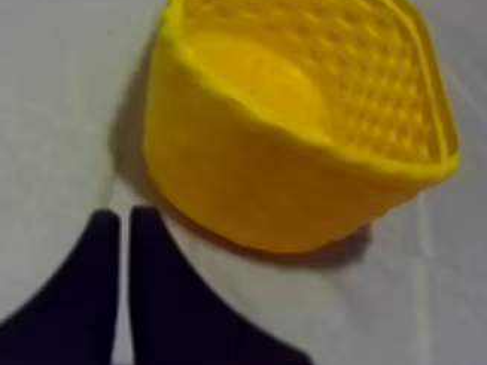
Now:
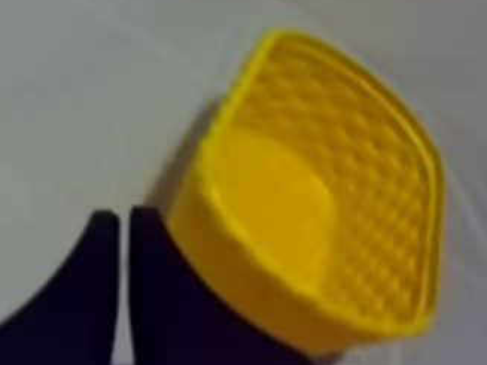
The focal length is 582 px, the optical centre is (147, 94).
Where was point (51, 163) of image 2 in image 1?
[7, 92]
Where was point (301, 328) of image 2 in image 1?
[320, 193]
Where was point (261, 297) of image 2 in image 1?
[266, 163]
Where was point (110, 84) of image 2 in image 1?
[57, 10]
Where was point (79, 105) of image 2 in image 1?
[27, 33]
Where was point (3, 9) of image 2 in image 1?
out of view
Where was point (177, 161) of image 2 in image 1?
[143, 71]
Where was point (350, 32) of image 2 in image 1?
out of view
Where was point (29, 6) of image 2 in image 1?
out of view
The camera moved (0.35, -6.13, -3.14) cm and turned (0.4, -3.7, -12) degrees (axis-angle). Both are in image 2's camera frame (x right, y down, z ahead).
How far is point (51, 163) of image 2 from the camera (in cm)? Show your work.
In image 1: (7, 92)
Lens distortion: small
Corrected for the turn = (7, 92) rotated by (-0.4, 3.7, 12) degrees = (49, 71)
Disparity in y = 71 − 163 = -92 px
Pixels from centre = 71 − 94 = -23 px
Depth = (focal length × move down − pixels from centre × move ahead) / disparity = (582 × (-6.13) − (-23) × (-3.14)) / (-92) = (-3567.66 − 72.22) / (-92) = -3639.88 / (-92) = 39.6 cm
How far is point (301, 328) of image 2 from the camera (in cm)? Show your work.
In image 1: (320, 193)
Lens distortion: too large to triangulate
Estimated depth ≈ 29.3 cm
